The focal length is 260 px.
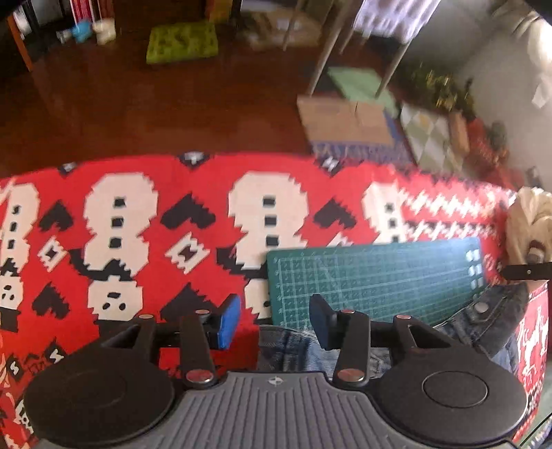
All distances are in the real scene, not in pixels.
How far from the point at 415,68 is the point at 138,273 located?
167.3 cm

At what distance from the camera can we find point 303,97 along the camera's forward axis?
875 mm

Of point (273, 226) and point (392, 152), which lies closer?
point (273, 226)

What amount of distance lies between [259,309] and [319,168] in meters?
0.139

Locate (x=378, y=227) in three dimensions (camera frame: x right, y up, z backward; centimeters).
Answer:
(10.0, 1.4, -23.6)

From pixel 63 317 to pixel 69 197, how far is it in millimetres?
103

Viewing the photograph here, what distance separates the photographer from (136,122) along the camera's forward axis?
71.8cm

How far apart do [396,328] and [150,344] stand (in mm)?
87

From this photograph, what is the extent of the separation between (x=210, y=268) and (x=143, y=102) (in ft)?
2.853

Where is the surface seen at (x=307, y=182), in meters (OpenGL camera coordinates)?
(0.029, 0.054, -0.228)

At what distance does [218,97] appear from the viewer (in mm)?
805

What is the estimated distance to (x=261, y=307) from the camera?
0.192m

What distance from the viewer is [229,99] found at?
0.812 metres

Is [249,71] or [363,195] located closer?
[363,195]

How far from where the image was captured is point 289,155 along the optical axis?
23.1cm

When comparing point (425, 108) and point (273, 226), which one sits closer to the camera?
point (273, 226)

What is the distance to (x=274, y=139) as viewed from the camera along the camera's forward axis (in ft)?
2.656

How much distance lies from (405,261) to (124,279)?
0.831 ft

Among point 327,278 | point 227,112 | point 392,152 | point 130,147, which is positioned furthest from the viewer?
point 392,152

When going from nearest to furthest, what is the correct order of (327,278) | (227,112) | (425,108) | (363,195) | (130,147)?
(327,278)
(363,195)
(130,147)
(227,112)
(425,108)

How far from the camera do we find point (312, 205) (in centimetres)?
22.3

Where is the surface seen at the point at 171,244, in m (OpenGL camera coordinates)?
(-0.080, -0.002, -0.186)

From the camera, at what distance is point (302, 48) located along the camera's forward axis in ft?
3.239
